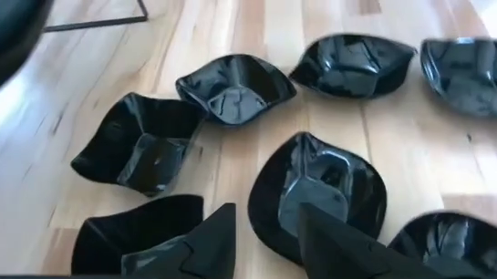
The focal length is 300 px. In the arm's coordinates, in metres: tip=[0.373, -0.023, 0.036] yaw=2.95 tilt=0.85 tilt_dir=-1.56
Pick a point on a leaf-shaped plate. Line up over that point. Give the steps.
Leaf-shaped plate: pixel (318, 191)
Where the gripper would land: (289, 259)
Error right in the image ~ 0.024 m
Error up in the image ~ 0.051 m
Image right, in the arm's axes = (cos(yaw), sin(yaw)) = (cos(2.95), sin(2.95)) = (-0.982, 0.190)
Image up, in the arm's axes = (-sin(yaw), cos(yaw)) = (-0.190, -0.982)
Move = error right * image right + error up * image up = 0.024 * (-0.982, 0.190) + 0.051 * (-0.190, -0.982) = (-0.033, -0.046) m
Goal = tip + move = (0.373, -0.023) + (-0.033, -0.046) = (0.340, -0.069) m
Length of the move = sqrt((-0.033)**2 + (-0.046)**2) = 0.057 m
Already lined up (within 0.02 m)? 0.057 >= 0.02, so no
